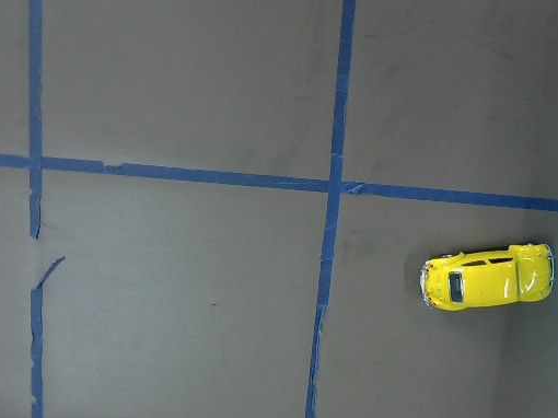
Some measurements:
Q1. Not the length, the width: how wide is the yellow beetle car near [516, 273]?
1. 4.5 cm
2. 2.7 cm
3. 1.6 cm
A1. 1

